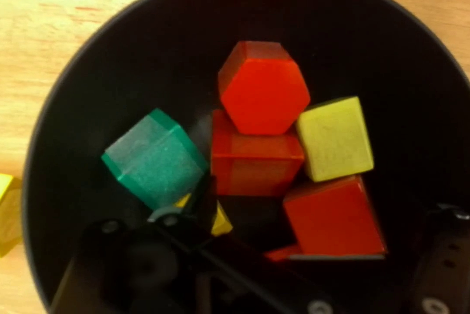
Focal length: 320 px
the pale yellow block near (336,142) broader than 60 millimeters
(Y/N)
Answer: N
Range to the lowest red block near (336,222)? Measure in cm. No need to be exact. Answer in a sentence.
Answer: The distance between the lens and the lowest red block near (336,222) is 15 centimeters.
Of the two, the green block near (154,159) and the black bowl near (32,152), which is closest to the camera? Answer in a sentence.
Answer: The nearer to the camera, of the green block near (154,159) and the black bowl near (32,152), is the black bowl.
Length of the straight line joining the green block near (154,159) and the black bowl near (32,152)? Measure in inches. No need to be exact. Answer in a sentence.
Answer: In the real scene, the green block near (154,159) and the black bowl near (32,152) are separated by 2 inches, point to point.
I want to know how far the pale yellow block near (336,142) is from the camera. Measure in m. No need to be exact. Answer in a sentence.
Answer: The pale yellow block near (336,142) is at a depth of 0.14 meters.
